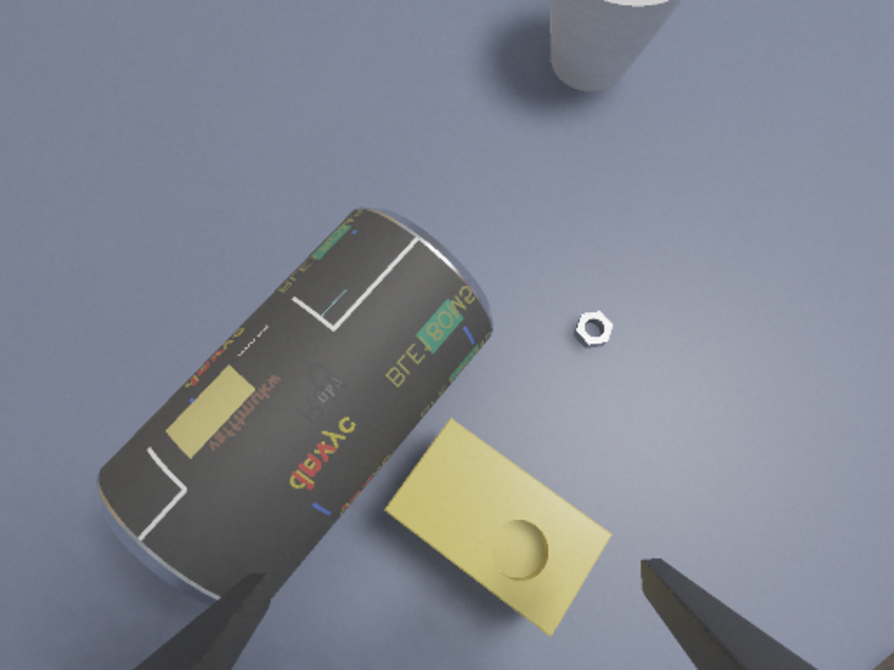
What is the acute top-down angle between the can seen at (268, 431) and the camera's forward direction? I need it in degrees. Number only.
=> 36
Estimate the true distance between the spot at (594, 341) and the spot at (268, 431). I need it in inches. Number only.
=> 5.2
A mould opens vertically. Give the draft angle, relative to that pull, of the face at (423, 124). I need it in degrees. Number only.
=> 90
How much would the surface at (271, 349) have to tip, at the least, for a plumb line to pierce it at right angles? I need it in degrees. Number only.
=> 18
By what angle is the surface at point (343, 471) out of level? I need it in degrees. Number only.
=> 57
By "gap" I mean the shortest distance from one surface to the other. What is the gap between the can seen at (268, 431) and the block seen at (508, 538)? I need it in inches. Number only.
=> 0.3
